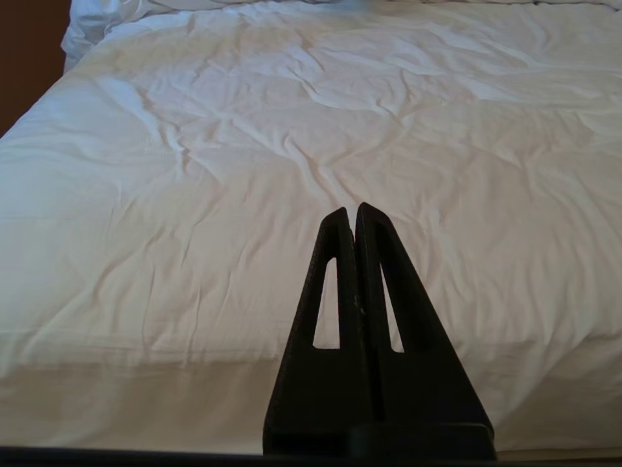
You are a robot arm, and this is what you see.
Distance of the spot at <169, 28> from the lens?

1048 millimeters.

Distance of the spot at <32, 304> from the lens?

446 millimeters.

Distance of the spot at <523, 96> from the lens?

745 millimeters.

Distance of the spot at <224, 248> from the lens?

486 millimeters.

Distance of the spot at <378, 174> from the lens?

576 millimeters.

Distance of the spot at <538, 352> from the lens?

423 millimeters.

